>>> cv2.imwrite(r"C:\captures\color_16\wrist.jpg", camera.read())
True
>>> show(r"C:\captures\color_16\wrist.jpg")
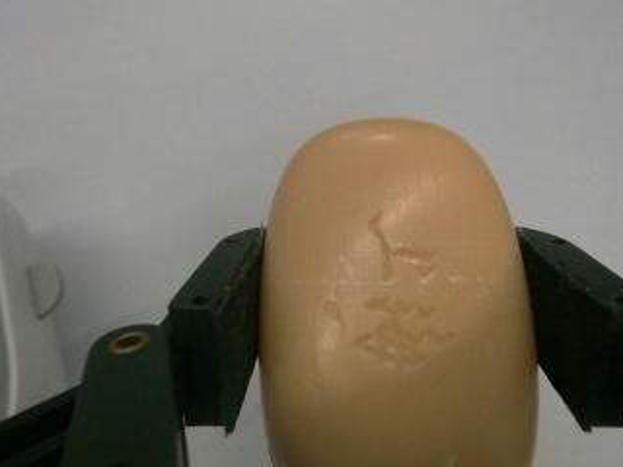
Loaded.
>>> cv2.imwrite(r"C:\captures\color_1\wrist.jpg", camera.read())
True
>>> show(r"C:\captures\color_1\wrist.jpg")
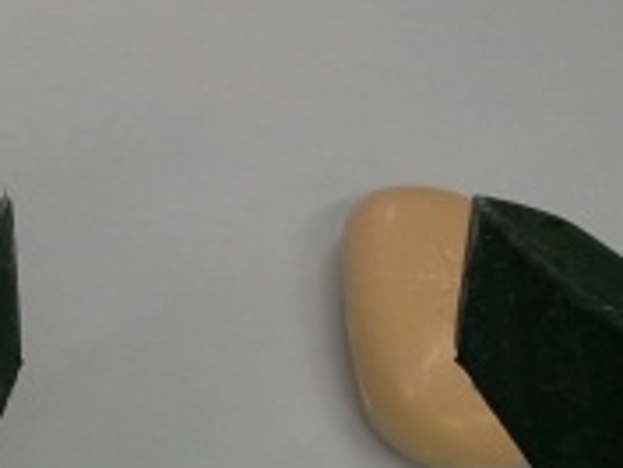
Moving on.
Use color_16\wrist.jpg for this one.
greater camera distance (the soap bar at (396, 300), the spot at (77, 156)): the spot at (77, 156)
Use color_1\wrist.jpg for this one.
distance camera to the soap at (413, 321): 21.8 cm
